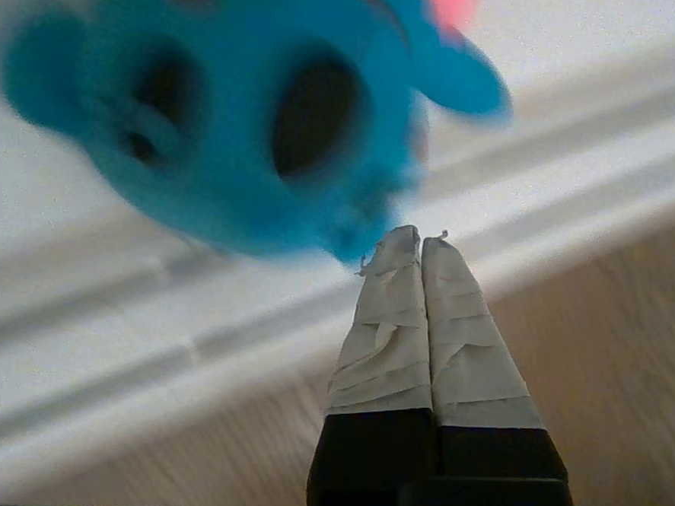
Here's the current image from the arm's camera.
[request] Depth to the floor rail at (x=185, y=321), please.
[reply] I'd say 0.222 metres.
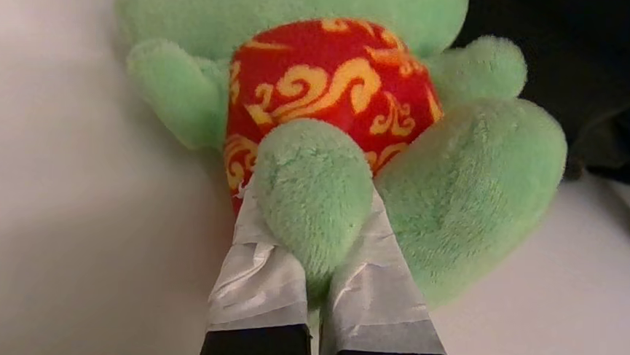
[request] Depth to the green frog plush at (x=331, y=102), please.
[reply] I'd say 0.143 metres.
